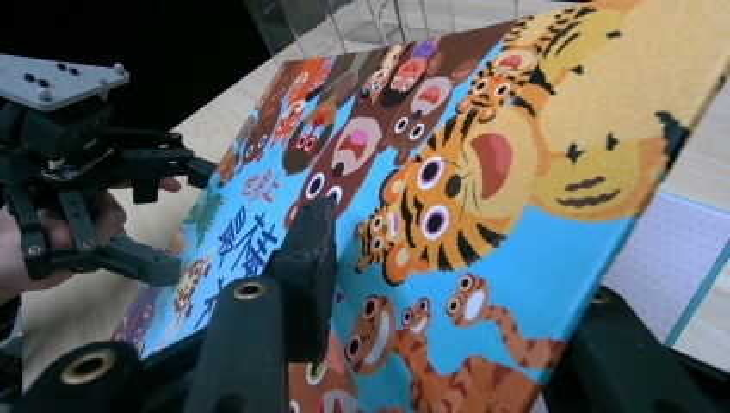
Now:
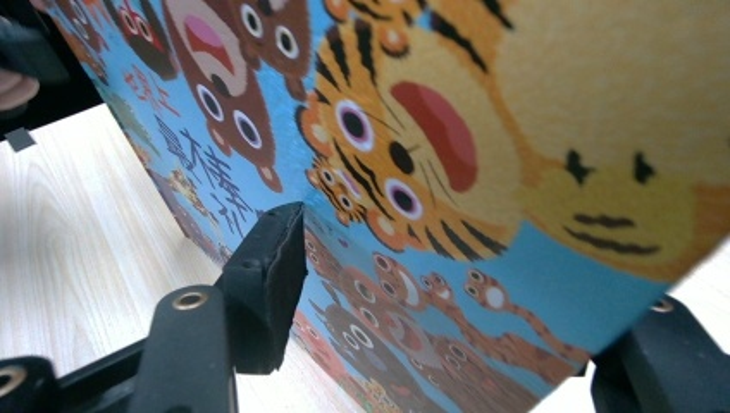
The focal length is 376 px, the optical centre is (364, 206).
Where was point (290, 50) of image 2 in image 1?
moved
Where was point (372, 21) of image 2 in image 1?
moved
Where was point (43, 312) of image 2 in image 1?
hidden
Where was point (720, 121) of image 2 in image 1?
moved
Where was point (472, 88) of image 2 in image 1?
moved
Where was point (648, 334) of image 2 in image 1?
on the gripper
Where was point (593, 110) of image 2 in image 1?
moved
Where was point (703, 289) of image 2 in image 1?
out of view
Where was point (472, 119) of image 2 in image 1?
moved
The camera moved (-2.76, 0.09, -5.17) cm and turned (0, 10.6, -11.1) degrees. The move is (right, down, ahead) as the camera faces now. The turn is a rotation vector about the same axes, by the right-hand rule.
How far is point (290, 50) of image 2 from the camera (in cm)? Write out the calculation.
Same point in image 1: it moved, so can't triangulate
Depth ≈ 6.5 cm
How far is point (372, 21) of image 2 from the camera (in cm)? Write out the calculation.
Same point in image 1: it moved, so can't triangulate
Depth ≈ 4.9 cm
